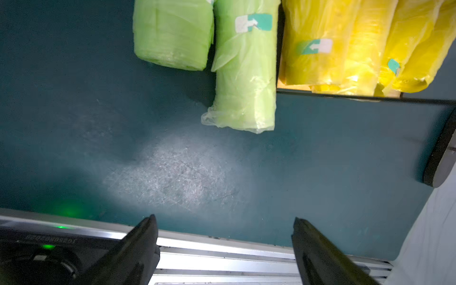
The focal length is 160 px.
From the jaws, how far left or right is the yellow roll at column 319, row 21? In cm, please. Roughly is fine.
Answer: 7 centimeters right, roughly.
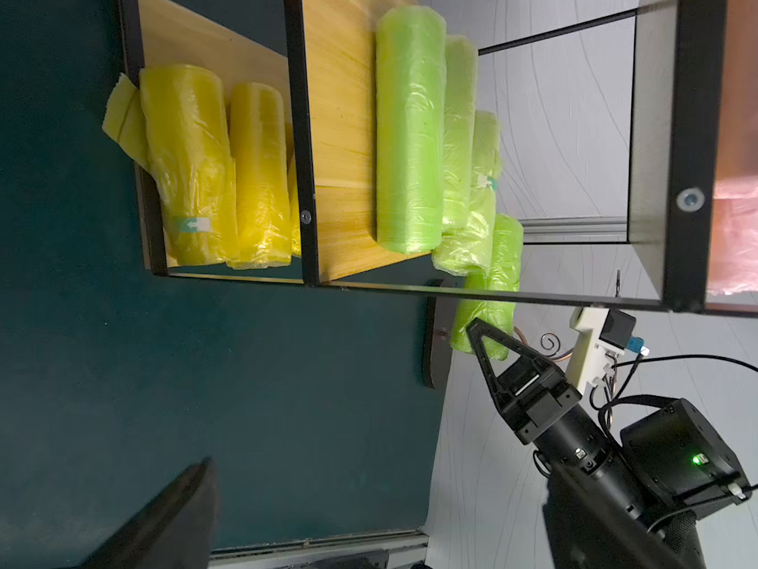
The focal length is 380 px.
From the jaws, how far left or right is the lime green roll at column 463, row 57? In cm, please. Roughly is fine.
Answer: 6 centimeters right, roughly.
